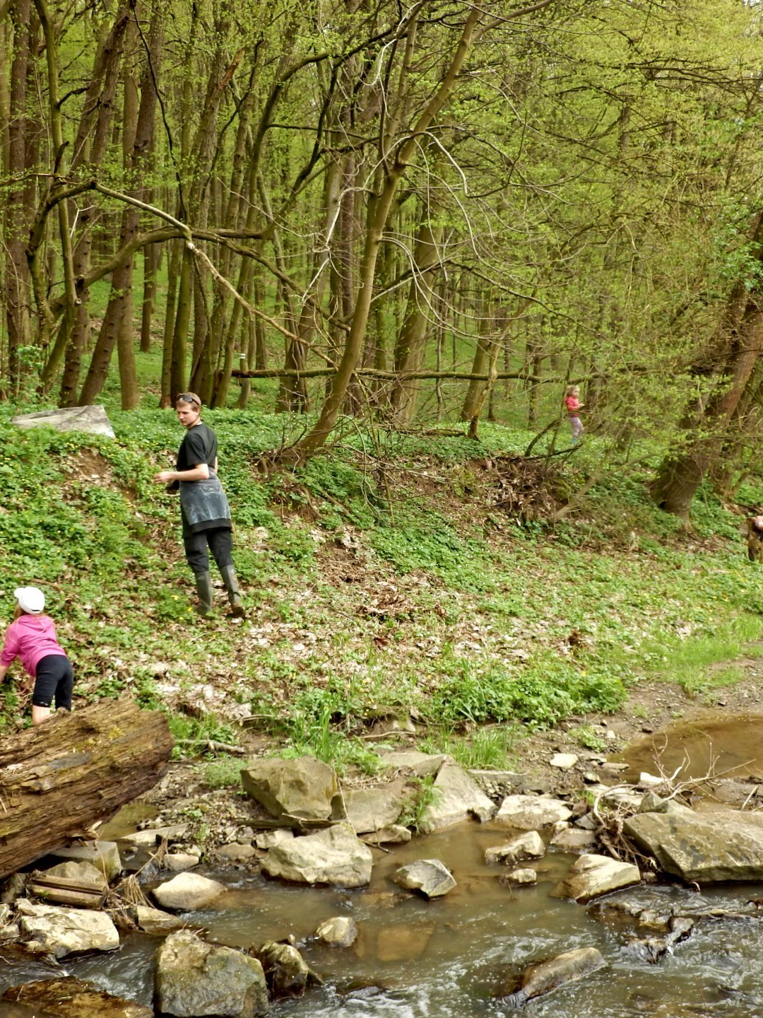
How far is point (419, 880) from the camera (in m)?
5.492
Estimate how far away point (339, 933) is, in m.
4.906
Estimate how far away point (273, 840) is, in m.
5.906
